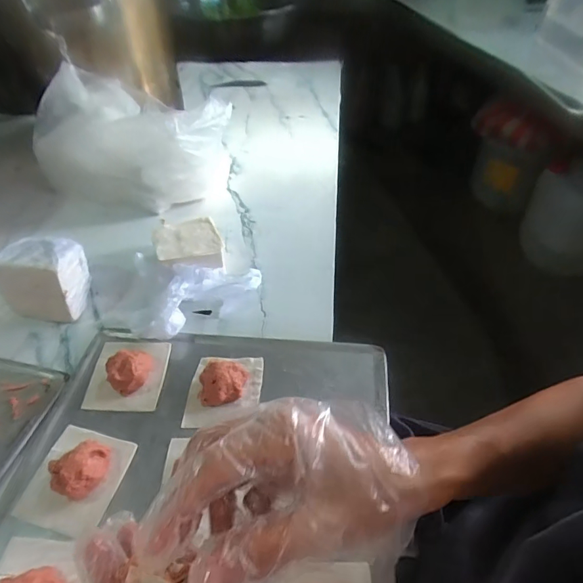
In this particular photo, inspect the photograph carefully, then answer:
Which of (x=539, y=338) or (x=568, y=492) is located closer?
(x=568, y=492)

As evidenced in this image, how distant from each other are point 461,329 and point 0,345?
1.393m

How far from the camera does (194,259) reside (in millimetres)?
528

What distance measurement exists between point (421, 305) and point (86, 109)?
4.187ft

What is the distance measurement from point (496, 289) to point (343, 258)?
592mm

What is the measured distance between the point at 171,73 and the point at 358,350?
64.7 cm

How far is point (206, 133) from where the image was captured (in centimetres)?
56.6

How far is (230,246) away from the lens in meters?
0.606

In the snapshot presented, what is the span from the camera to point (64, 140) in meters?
0.605

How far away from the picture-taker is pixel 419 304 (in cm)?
157.9

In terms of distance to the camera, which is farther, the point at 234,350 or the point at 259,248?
the point at 259,248

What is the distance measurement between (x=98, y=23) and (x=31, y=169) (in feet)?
0.981

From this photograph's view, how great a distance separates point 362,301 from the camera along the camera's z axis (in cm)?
159.3

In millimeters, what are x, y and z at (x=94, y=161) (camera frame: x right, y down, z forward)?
(-283, -187, 605)

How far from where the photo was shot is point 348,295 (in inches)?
64.01

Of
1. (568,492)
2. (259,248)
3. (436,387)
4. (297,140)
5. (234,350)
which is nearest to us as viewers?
(568,492)

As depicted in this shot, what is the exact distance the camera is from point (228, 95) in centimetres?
100.8

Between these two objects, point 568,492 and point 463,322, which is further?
point 463,322

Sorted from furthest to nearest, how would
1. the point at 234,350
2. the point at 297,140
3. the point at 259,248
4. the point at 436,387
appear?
1. the point at 436,387
2. the point at 297,140
3. the point at 259,248
4. the point at 234,350

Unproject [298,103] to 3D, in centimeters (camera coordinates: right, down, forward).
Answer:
(1.6, -42.6, 95.3)

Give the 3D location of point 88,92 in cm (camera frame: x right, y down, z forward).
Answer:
(-30.2, -29.6, 62.7)

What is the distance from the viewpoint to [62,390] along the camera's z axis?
1.434 feet

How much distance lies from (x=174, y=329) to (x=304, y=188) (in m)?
0.377
